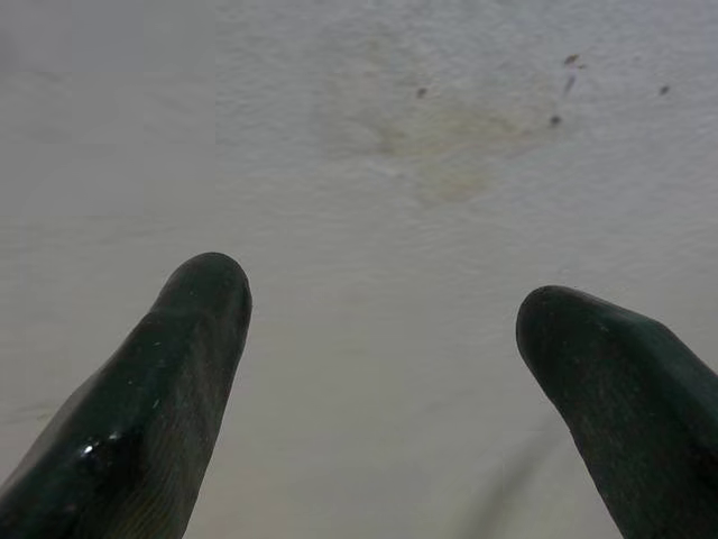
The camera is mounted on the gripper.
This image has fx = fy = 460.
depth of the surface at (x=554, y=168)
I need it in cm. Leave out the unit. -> 22.5
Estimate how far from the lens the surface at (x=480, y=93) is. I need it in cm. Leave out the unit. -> 20.0
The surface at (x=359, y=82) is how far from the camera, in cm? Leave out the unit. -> 19.1
